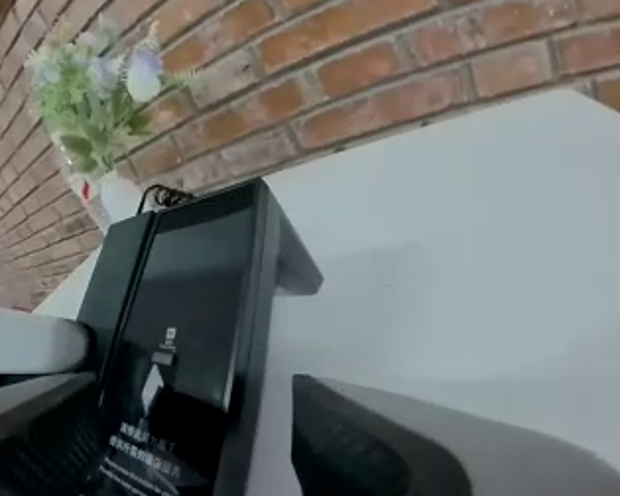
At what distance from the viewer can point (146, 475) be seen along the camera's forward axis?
82 millimetres

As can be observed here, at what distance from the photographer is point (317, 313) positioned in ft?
0.697

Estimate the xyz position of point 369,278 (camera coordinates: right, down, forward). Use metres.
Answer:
(0.042, 0.021, 0.222)

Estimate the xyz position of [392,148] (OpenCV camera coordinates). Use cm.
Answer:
(10.7, -12.1, 38.3)

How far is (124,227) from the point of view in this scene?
16.0 centimetres

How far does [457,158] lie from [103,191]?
1.490ft

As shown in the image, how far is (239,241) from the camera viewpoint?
0.126 m

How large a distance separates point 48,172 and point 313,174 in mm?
659

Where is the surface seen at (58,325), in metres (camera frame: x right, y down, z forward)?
(-0.112, 0.040, 0.102)

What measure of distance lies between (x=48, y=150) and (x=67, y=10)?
1.125 feet

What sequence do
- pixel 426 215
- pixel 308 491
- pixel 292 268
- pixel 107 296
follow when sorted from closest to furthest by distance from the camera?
1. pixel 308 491
2. pixel 107 296
3. pixel 292 268
4. pixel 426 215

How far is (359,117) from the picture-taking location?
0.403 m

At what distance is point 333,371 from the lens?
0.173m

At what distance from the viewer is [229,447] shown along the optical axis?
0.087m

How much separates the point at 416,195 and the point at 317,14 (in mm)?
251

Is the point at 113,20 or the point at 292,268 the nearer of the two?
the point at 292,268

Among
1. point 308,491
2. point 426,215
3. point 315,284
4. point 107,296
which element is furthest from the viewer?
point 426,215

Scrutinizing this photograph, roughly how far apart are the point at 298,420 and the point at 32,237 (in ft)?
3.677

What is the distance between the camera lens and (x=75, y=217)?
2.013 feet

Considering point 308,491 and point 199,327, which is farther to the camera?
point 199,327

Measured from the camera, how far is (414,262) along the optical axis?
0.220 meters

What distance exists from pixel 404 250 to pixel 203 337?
16.9 centimetres
